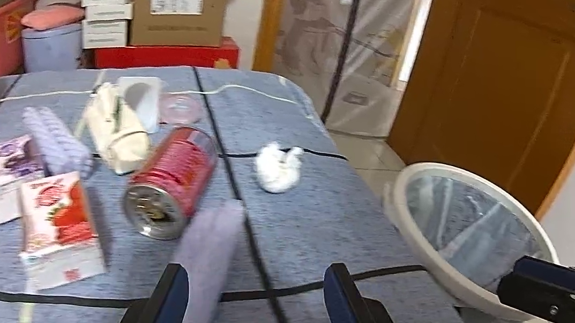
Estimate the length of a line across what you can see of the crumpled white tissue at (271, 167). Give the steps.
True span ≈ 4.1 cm
Edges: (254, 165), (300, 171)
Span in the image = √((300 - 254)² + (171 - 165)²) = 46 px
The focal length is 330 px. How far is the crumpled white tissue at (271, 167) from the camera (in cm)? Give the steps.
Distance = focal length × true span / span in the image = 330 × 4.1 / 46 = 29.4 cm
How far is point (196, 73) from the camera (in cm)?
51.7
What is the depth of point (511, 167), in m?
0.743
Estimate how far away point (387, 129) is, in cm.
166.1
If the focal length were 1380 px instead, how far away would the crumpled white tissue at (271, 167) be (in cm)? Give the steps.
Distance = focal length × true span / span in the image = 1380 × 4.1 / 46 = 123.0 cm
